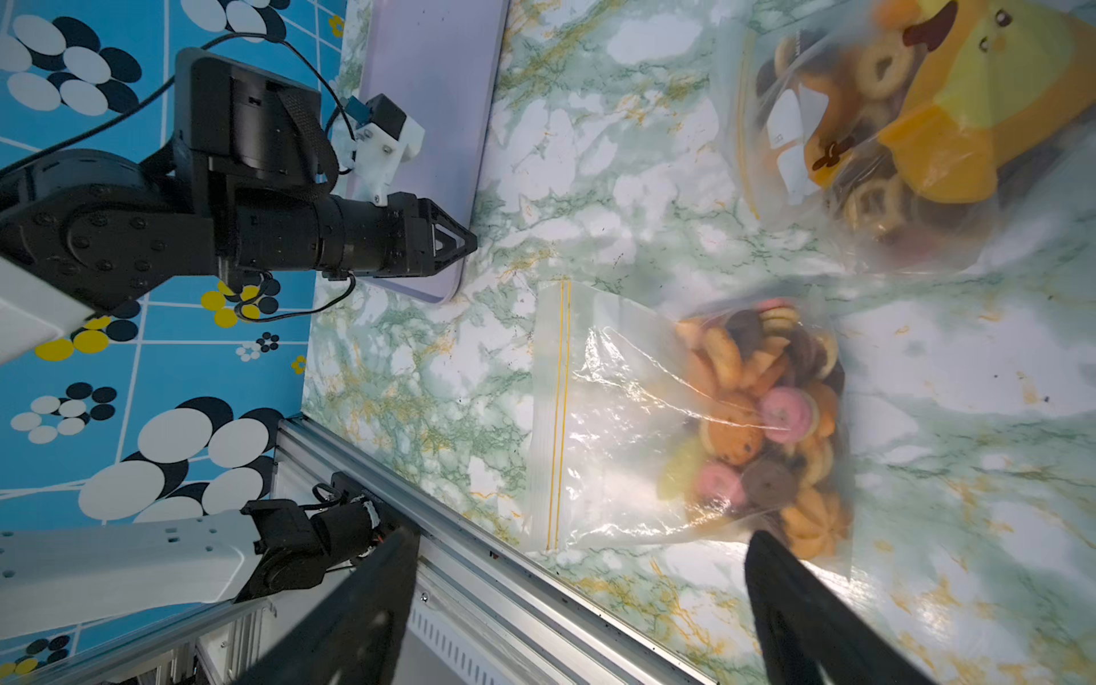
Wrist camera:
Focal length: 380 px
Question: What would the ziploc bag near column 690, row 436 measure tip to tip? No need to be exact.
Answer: 24cm

